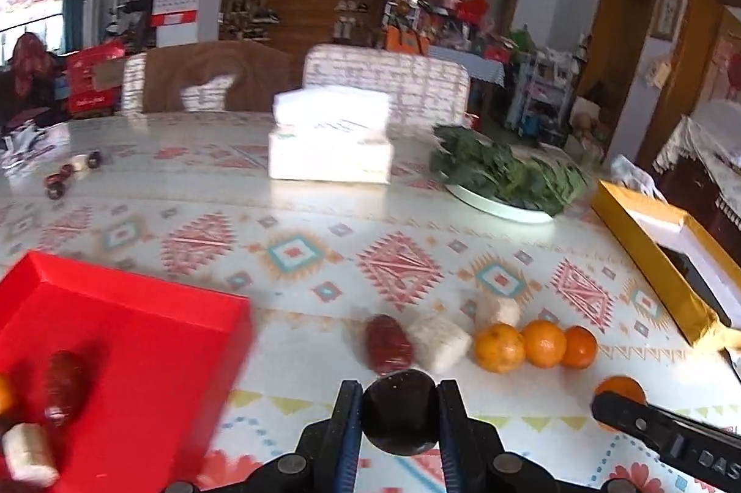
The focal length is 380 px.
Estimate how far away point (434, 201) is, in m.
0.430
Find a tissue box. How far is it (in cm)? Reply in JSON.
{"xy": [331, 145], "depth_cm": 39.1}
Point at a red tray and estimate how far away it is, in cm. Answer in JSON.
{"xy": [144, 346], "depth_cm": 20.8}
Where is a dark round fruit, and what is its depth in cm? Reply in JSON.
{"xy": [399, 412], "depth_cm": 11.3}
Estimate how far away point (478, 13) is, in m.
2.396
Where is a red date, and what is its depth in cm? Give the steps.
Position in the image: (387, 343)
Opposite edges: (364, 348), (409, 337)
Size in pixels = √((409 - 364)² + (348 - 337)²) = 46 px
Physical size ≈ 2.8 cm
Depth = focal length · physical size / size in pixels = 380 · 2.8 / 46 = 23.1 cm
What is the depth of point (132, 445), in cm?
15.8
